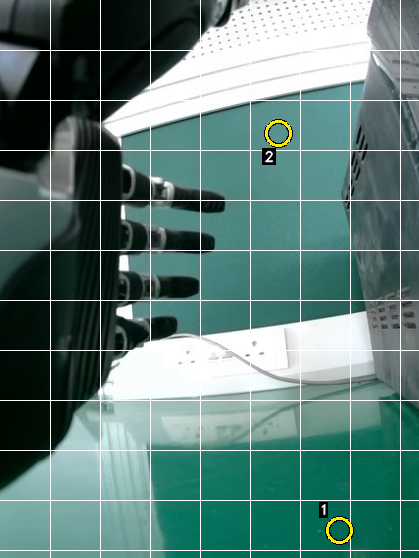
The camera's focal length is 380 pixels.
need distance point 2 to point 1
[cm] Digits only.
61.2
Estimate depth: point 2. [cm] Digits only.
63.2
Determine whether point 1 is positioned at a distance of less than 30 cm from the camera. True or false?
True.
